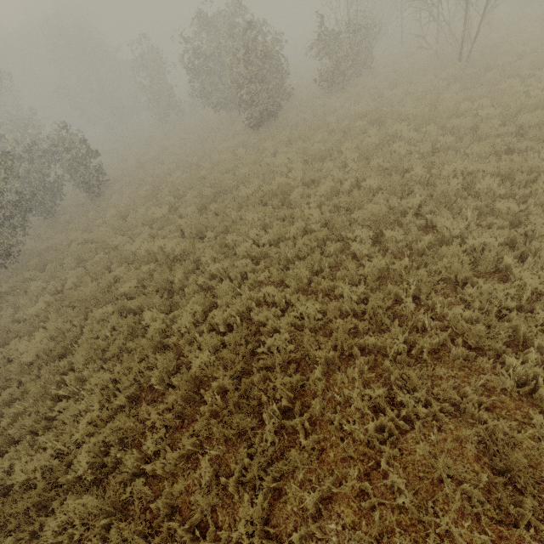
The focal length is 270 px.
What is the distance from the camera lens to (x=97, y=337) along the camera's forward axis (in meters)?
7.54

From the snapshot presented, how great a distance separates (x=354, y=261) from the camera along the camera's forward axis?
5.98 metres

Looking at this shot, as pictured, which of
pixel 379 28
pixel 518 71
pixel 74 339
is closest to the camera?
pixel 74 339

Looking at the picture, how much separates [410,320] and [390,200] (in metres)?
3.88

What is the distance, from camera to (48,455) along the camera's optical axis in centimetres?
469

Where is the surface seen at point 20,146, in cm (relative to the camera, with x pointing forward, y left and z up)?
(2238, 2066, 1031)

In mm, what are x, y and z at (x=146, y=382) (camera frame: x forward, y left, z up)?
(5754, 2652, -2347)

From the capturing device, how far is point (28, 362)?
7176 mm

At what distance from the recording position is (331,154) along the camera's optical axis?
36.2 ft

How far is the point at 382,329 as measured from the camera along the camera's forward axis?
16.5ft

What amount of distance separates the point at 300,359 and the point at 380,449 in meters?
1.87

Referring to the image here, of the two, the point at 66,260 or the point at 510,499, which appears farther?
the point at 66,260

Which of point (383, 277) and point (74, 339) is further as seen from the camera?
point (74, 339)

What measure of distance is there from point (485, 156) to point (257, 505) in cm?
940

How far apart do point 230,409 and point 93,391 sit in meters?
3.39

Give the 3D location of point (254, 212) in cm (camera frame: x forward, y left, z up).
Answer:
(899, 58, 198)

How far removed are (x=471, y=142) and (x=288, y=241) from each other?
20.4 feet

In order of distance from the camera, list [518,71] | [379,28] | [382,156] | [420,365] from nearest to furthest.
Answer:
[420,365] → [382,156] → [518,71] → [379,28]

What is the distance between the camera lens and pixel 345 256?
6734 mm

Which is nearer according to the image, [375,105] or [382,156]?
[382,156]

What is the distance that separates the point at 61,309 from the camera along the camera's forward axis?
8.34 m

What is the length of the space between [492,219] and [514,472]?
482 centimetres
